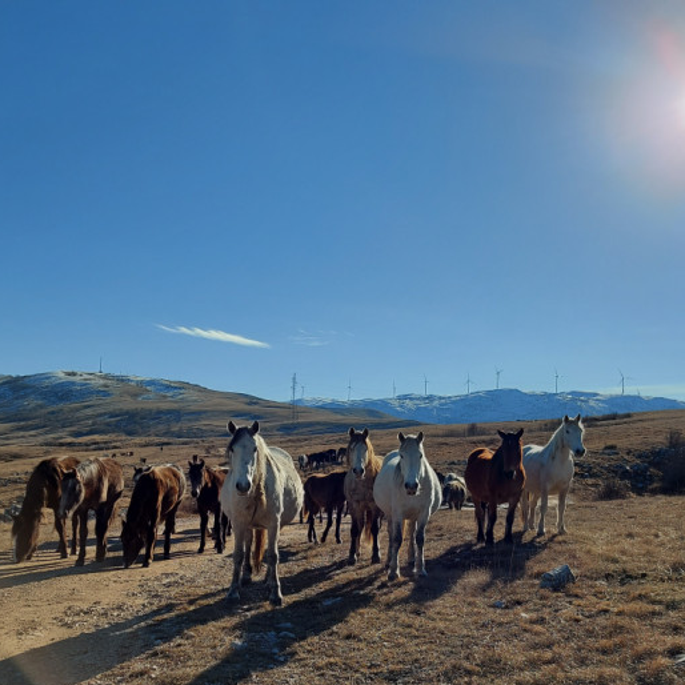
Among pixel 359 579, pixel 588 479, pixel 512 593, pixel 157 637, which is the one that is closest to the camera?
pixel 157 637

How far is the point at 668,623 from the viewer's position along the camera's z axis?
6537 millimetres

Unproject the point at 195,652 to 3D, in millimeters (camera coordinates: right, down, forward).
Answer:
(-1838, 3880, 6452)

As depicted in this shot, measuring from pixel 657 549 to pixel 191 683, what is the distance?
8972 mm

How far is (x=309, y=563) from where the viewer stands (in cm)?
1205

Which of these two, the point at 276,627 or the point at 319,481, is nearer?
the point at 276,627

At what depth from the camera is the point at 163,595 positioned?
9.38 m

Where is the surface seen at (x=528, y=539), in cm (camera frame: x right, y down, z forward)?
(446, 478, 1297)

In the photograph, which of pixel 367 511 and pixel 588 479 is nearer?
pixel 367 511

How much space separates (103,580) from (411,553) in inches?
248

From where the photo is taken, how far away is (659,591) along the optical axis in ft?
25.8

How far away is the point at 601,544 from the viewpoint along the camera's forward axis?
11.4 metres

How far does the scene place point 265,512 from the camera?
353 inches

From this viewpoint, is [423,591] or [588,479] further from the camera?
[588,479]

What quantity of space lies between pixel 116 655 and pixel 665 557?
913cm

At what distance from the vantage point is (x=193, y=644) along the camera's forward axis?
674 centimetres

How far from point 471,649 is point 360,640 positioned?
4.57 feet

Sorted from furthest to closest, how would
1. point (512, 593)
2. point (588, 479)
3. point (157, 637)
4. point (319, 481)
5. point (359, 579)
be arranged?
point (588, 479)
point (319, 481)
point (359, 579)
point (512, 593)
point (157, 637)

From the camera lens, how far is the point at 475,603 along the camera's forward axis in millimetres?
8095

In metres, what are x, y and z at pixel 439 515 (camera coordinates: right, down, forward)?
(3.45, 6.28, 19.29)

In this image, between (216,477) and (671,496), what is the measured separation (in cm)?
1683

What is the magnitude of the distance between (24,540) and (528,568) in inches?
456

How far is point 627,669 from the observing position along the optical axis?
5459 mm
